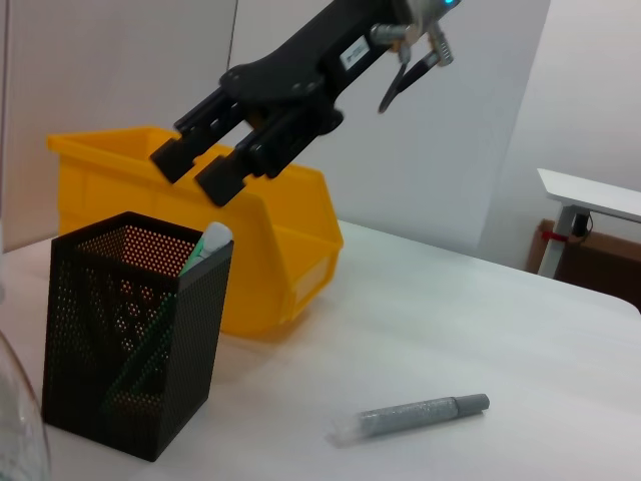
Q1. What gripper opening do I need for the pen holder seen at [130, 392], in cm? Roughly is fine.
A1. approximately 10 centimetres

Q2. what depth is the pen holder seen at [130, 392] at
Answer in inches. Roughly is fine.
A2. approximately 13 inches

